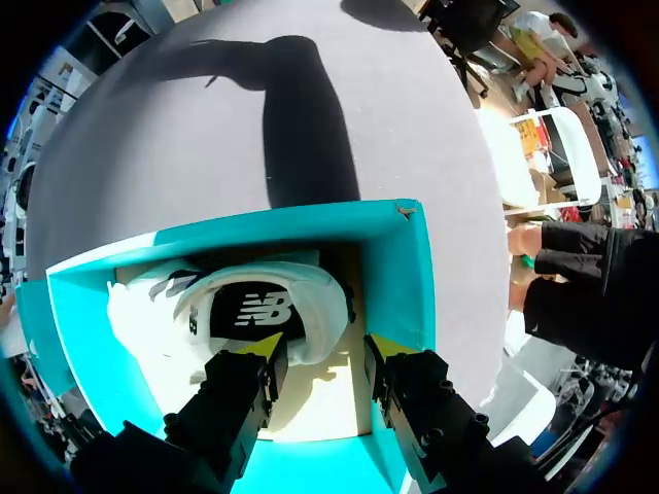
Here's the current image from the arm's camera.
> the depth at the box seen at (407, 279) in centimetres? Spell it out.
eleven centimetres
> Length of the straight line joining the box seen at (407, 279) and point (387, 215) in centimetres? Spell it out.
four centimetres
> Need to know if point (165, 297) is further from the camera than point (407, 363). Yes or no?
yes
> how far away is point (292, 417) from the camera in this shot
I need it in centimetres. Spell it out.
twenty-three centimetres
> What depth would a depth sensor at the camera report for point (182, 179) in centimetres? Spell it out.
twenty-two centimetres
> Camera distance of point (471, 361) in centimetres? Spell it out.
twenty-five centimetres
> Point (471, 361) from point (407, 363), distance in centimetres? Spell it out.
twenty-eight centimetres
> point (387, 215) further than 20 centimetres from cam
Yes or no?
no
